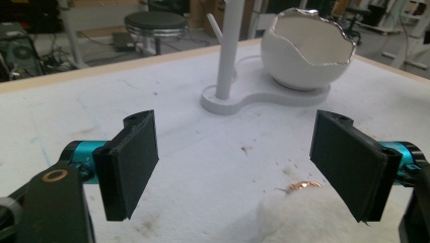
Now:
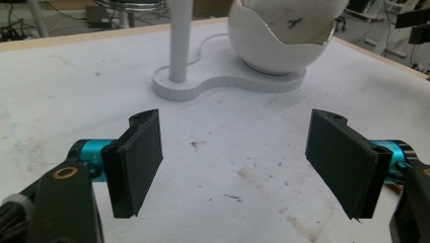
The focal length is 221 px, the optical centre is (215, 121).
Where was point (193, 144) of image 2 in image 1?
[243, 149]
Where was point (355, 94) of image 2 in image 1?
[377, 106]
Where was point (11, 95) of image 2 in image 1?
[96, 112]
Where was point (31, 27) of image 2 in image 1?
[68, 54]
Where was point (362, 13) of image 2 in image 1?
[377, 27]
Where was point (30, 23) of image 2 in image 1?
[67, 50]
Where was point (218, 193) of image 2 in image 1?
[269, 187]
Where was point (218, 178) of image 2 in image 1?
[267, 175]
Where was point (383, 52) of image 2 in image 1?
[403, 64]
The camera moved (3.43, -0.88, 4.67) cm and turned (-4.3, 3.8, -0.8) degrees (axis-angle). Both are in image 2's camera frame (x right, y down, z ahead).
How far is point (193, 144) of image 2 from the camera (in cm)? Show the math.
Match in image 1: (243, 149)
Lens distortion: small
Without the rotation = (243, 149) rotated by (4.3, -3.8, 0.8) degrees = (228, 132)
Disparity in x = 228 - 193 = 35 px
Pixels from centre = 228 - 215 = 13 px
Depth = (focal length * move right - pixels from centre * move ahead) / disparity = (221 * 3.43 - 13 * 4.67) / 35 = (758.03 - 60.71) / 35 = 697.32 / 35 = 19.9 cm
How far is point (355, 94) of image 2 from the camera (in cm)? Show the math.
Match in image 1: (377, 106)
Lens distortion: small
Without the rotation = (377, 106) rotated by (4.3, -3.8, 0.8) degrees = (357, 92)
Disparity in x = 357 - 355 = 2 px, too small to triangulate
Depth ≈ 33.6 cm
